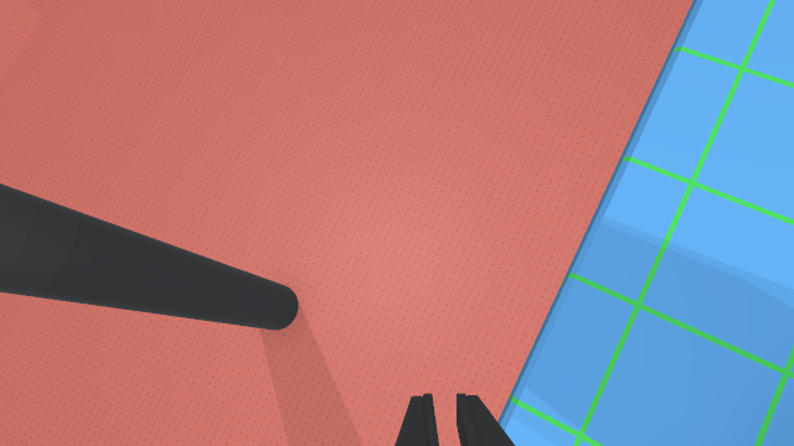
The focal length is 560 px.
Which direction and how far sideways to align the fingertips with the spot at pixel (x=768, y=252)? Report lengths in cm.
Close to 10.7 cm to the right.
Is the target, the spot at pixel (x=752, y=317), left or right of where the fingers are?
For the spot at pixel (x=752, y=317), it's right.
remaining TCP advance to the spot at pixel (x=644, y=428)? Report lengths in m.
About 0.046 m.
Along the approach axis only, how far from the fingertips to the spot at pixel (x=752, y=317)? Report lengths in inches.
About 2.2 in.
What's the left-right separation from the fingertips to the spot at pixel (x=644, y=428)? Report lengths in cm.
It's 6.6 cm to the right.
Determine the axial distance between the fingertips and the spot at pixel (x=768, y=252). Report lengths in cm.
I'd say 6.3 cm.
